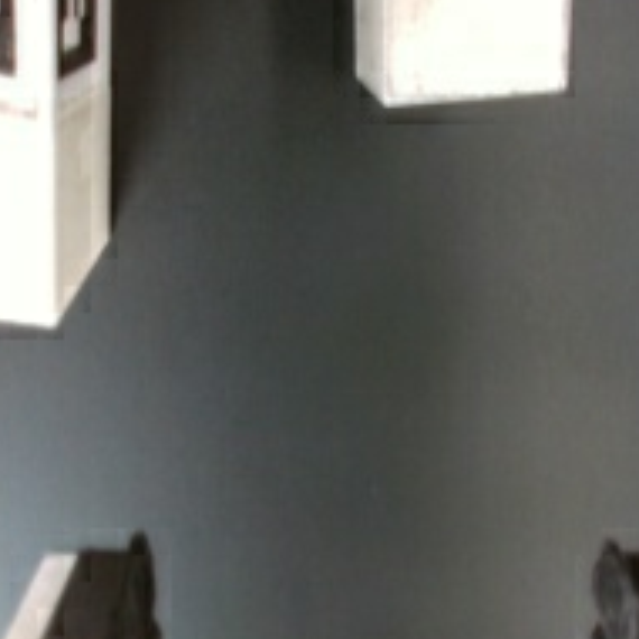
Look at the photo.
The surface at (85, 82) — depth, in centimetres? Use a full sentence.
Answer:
Relative to the camera, the surface at (85, 82) sits at a depth of 9.4 cm.
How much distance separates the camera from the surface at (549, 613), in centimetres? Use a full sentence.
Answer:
In this image, the depth of the surface at (549, 613) is roughly 14.4 cm.
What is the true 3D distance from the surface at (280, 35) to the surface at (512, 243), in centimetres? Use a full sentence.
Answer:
The Euclidean distance from the surface at (280, 35) to the surface at (512, 243) measures 6.0 cm.
